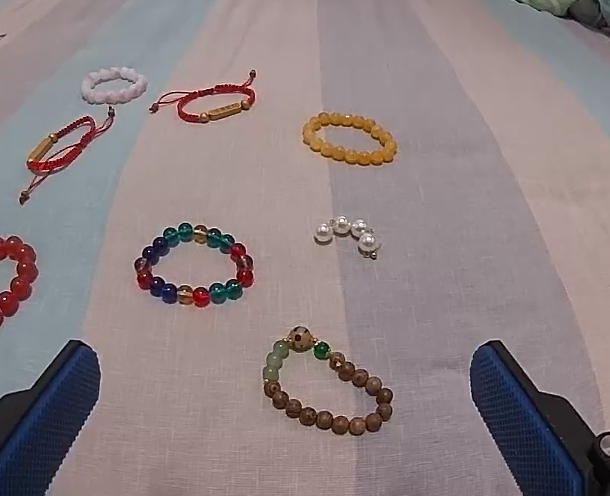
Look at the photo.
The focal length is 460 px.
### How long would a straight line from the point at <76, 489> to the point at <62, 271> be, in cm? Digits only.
13.6

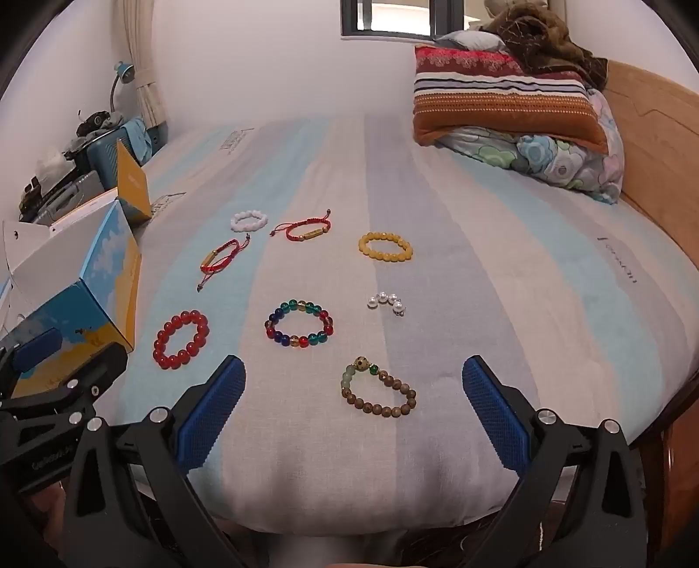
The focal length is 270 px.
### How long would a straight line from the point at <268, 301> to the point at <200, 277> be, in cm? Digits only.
11.9

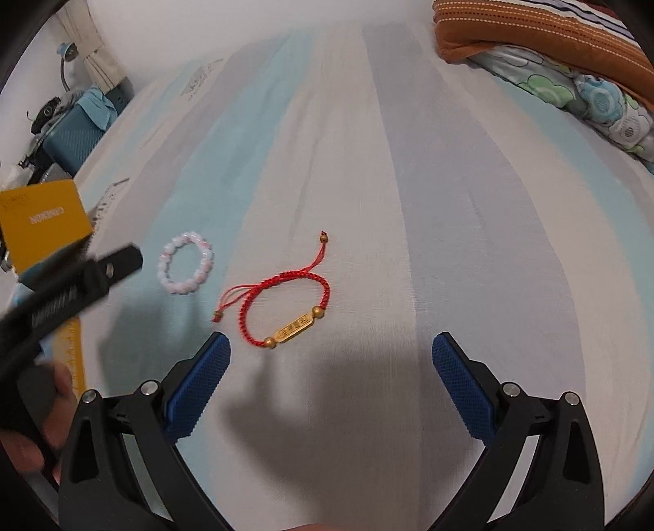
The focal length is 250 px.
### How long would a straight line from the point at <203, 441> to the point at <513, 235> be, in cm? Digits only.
30.2

